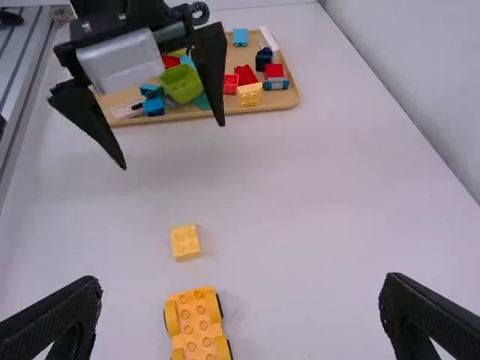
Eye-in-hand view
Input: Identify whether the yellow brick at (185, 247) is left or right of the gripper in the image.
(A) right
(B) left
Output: B
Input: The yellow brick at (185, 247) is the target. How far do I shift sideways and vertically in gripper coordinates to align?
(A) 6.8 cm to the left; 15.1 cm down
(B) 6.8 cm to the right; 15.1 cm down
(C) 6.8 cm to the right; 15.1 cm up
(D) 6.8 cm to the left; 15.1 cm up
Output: A
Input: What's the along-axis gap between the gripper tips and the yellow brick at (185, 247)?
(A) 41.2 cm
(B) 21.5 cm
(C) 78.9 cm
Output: B
